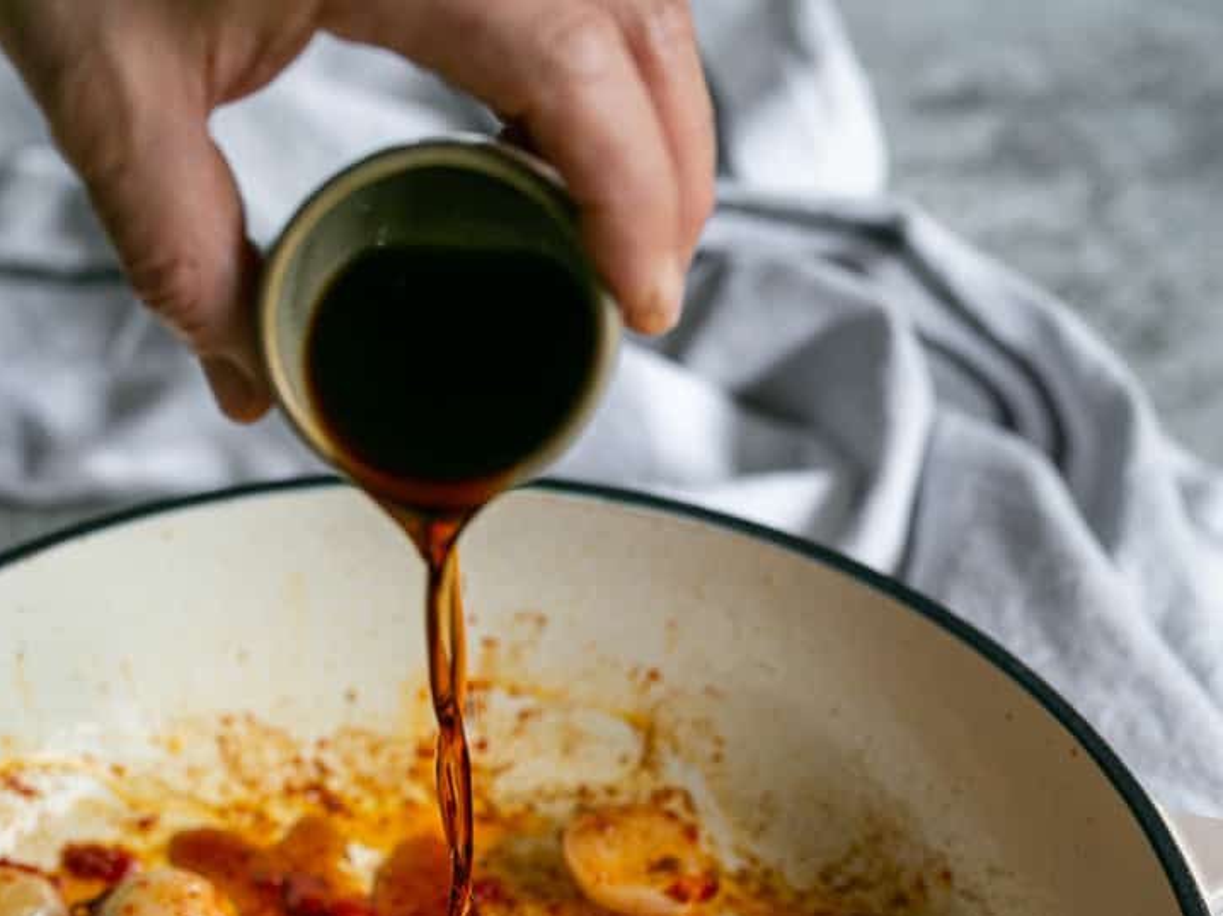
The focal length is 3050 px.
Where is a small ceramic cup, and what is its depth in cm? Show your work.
Pixel: (440, 218)
Edges: (263, 276), (579, 242)
Apparent size = sqrt((579 - 263)**2 + (276 - 242)**2) = 318 px
Physical size ~ 5.0 cm
Depth = focal length * physical size / apparent size = 3050 * 5.0 / 318 = 48.0 cm
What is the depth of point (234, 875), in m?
0.592
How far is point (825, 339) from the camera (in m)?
0.677
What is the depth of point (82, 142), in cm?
50.0
